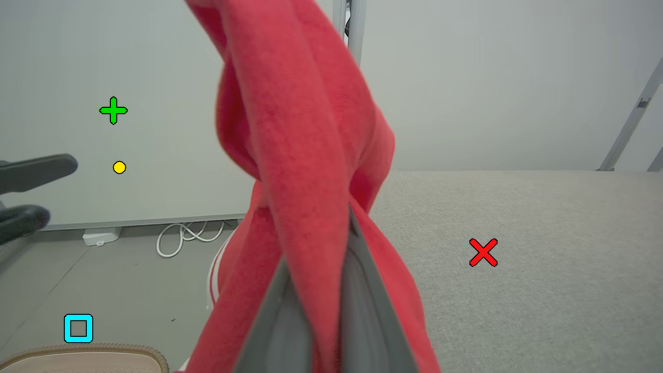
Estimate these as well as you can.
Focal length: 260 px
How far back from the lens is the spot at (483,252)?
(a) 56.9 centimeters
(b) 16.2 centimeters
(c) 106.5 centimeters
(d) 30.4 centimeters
(d) 30.4 centimeters
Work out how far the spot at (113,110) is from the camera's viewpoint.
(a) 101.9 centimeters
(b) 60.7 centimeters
(b) 60.7 centimeters
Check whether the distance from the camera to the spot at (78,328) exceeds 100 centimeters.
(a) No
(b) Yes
(a) No
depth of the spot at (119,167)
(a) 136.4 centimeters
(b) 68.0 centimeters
(b) 68.0 centimeters
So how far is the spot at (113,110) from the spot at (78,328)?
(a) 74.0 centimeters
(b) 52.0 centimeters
(b) 52.0 centimeters
